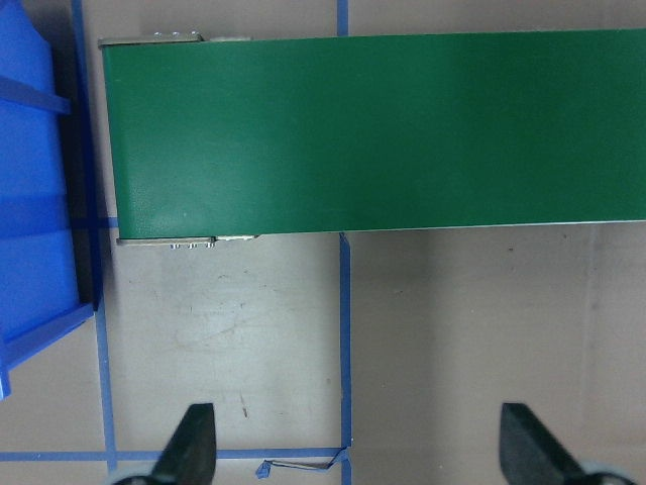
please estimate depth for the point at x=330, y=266 around 45.2 centimeters
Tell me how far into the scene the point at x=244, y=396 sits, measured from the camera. around 46.9 centimeters
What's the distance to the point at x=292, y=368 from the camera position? around 46.5 centimeters
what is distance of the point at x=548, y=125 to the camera around 37.2 centimeters
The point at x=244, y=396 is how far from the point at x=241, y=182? around 22.3 centimeters
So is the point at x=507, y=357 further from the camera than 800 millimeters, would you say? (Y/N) N
